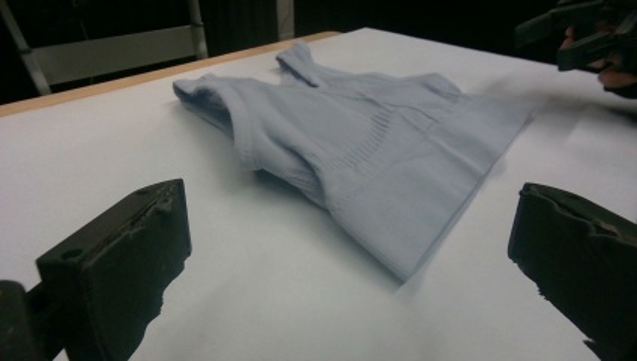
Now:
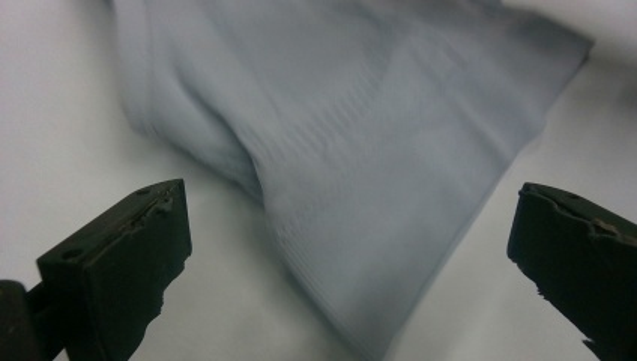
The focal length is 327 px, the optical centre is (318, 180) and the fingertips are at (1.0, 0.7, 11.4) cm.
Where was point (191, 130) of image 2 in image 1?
[277, 158]
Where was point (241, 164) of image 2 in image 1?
[306, 176]
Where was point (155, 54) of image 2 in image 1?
[254, 123]
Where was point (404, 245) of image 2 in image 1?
[415, 221]
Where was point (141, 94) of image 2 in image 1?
[247, 142]
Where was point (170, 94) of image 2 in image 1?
[263, 141]
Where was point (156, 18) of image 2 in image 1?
[252, 107]
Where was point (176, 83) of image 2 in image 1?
[266, 136]
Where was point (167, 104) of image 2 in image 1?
[262, 147]
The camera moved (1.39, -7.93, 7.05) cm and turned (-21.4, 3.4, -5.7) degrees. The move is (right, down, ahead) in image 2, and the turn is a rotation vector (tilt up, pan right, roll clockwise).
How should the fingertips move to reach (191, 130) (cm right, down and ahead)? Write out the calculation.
Same point in image 1: (277, 158)
Lens distortion: small
With the camera's turn undone = (277, 158) rotated by (21.4, -3.4, 5.7) degrees = (261, 19)
Disparity in y = 19 − 130 = -111 px
Pixels from centre = 19 − 180 = -161 px
Depth = (focal length × move down − pixels from centre × move ahead) ÷ disparity = (327 × (-7.93) − (-161) × 7.05) ÷ (-111) = (-2593.11 − (-1135.05)) ÷ (-111) = -1458.06 ÷ (-111) = 13.1 cm
Right of the camera = (x − centre x) × depth ÷ focal length = (191 − 318) × 13.1 ÷ 327 = -5.1 cm
Down from the camera = (y − centre y) × depth ÷ focal length = (130 − 180) × 13.1 ÷ 327 = -2.0 cm
Offset = (right, down, depth) − fingertips = (-5.1, -2.0, 13.1) − (1.0, 0.7, 11.4) = (-6.1, -2.7, 1.7) cm
Would closing now pinch that exact spot? no
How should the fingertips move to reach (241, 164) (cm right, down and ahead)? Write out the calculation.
Same point in image 1: (306, 176)
Lens distortion: small
With the camera's turn undone = (306, 176) rotated by (21.4, -3.4, 5.7) degrees = (292, 45)
Disparity in y = 45 − 164 = -119 px
Pixels from centre = 45 − 180 = -135 px
Depth = (focal length × move down − pixels from centre × move ahead) ÷ disparity = (327 × (-7.93) − (-135) × 7.05) ÷ (-119) = (-2593.11 − (-951.75)) ÷ (-119) = -1641.36 ÷ (-119) = 13.8 cm
Right of the camera = (x − centre x) × depth ÷ focal length = (241 − 318) × 13.8 ÷ 327 = -3.2 cm
Down from the camera = (y − centre y) × depth ÷ focal length = (164 − 180) × 13.8 ÷ 327 = -0.7 cm
Offset = (right, down, depth) − fingertips = (-3.2, -0.7, 13.8) − (1.0, 0.7, 11.4) = (-4.2, -1.4, 2.4) cm
Would closing now pinch that exact spot? no
